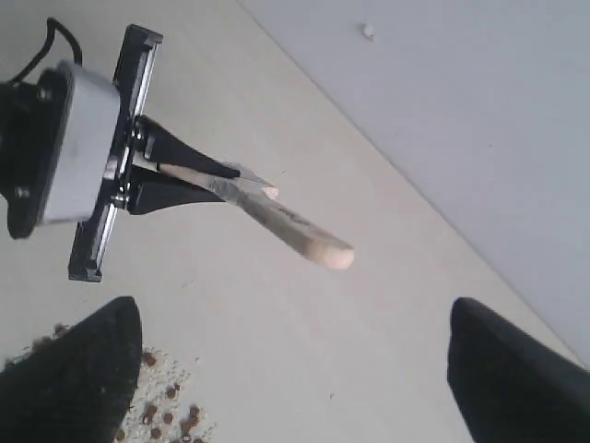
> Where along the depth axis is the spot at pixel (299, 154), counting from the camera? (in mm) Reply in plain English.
The spot at pixel (299, 154) appears at a camera distance of 560 millimetres.
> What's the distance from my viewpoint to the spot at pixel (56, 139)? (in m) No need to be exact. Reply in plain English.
In this image, the depth of the spot at pixel (56, 139) is roughly 0.18 metres.
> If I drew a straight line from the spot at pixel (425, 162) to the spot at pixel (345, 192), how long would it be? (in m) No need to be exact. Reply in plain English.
In the real scene, the spot at pixel (425, 162) and the spot at pixel (345, 192) are separated by 0.10 metres, point to point.
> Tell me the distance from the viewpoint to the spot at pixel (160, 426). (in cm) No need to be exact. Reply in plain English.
The spot at pixel (160, 426) sits 39 centimetres from the camera.
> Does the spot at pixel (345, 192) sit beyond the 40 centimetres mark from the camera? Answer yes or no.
Yes.
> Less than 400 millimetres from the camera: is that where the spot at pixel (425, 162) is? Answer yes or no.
No.
